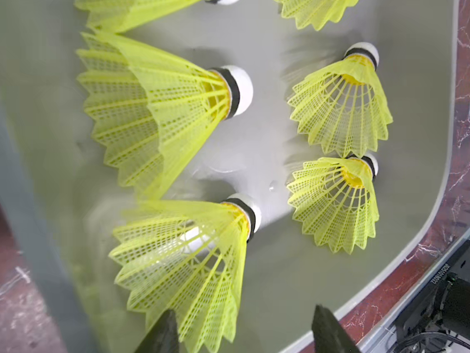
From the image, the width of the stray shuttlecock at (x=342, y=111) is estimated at 6.2 centimeters.
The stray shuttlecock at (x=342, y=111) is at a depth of 19.0 centimeters.
